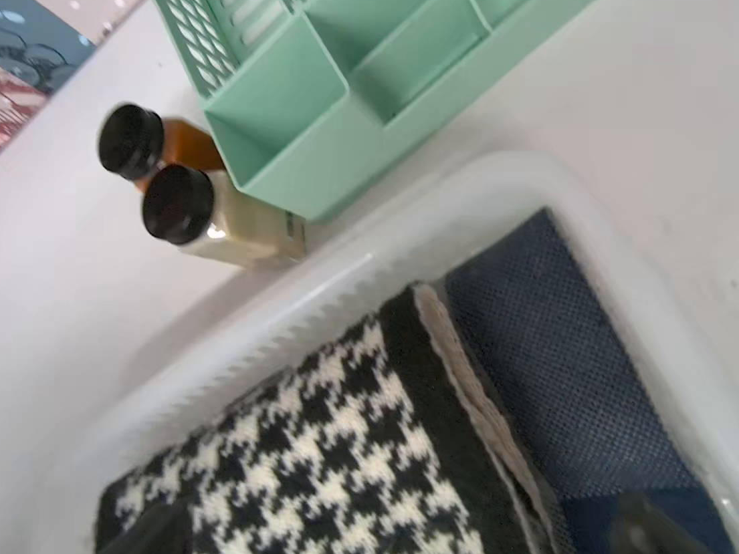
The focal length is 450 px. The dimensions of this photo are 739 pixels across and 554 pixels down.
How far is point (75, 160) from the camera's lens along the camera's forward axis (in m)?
0.460

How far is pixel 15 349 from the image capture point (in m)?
0.463

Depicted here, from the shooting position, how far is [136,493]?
0.796 feet

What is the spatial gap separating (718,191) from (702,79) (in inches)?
2.34

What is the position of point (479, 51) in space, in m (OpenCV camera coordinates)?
(0.065, -0.124, 0.259)

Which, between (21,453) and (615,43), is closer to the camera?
(615,43)

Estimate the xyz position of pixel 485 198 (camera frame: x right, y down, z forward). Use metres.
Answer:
(0.050, -0.031, 0.188)

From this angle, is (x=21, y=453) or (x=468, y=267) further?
(x=21, y=453)

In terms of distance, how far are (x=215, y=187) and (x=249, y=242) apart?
0.134 ft

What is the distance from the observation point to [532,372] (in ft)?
0.574

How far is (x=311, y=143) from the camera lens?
25.5cm

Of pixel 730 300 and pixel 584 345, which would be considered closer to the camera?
pixel 584 345

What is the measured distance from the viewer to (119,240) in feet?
1.375

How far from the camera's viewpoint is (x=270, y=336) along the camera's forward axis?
0.233 m

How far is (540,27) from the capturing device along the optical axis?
0.263 m

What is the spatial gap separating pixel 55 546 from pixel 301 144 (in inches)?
9.94

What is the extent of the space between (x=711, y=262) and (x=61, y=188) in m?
0.543
